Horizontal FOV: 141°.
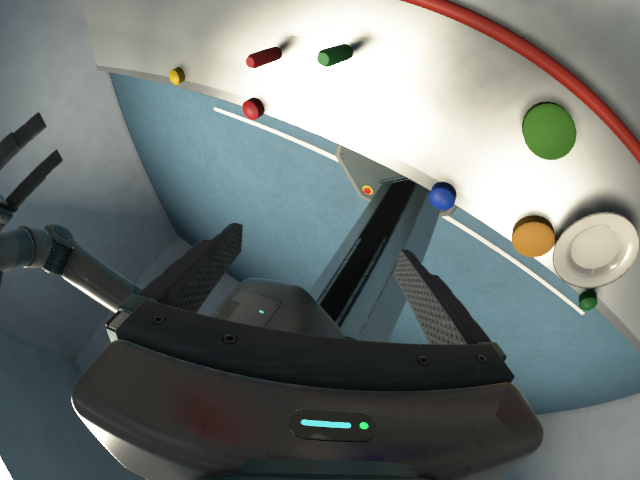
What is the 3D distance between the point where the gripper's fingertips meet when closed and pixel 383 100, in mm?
151

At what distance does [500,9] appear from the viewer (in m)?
0.10

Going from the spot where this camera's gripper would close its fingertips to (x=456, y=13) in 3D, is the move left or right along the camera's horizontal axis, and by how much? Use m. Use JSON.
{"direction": "right", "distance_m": 0.095}

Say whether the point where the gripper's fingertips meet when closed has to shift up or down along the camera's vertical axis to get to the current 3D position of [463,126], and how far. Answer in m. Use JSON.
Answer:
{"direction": "up", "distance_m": 0.108}

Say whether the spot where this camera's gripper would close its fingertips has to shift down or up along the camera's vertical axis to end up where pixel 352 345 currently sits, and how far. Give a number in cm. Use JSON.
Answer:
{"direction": "down", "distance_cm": 2.4}

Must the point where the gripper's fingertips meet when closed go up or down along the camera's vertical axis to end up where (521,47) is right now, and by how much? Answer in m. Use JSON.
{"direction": "up", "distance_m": 0.141}

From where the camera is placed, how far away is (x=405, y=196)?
2.742ft

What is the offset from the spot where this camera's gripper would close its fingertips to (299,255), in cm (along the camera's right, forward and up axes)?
(-19.6, 225.9, -13.9)

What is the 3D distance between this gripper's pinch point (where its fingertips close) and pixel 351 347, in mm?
137

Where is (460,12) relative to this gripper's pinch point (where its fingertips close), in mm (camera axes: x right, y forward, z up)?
(97, -96, 167)

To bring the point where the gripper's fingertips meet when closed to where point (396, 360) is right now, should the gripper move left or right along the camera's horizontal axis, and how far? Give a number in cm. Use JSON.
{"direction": "right", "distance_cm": 2.2}

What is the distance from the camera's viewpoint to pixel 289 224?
216.2 centimetres

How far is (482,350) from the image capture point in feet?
0.25

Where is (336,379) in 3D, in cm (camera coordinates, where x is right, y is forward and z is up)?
(0.4, 6.0, -3.6)

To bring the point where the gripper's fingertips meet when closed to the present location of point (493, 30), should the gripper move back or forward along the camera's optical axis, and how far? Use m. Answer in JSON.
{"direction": "back", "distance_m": 0.099}

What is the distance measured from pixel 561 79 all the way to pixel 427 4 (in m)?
0.11

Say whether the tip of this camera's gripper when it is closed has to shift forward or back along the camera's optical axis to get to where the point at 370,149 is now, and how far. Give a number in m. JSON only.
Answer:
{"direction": "forward", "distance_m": 0.055}

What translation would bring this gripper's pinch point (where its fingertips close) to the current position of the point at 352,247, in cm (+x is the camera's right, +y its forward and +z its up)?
(9.7, 56.8, -1.4)
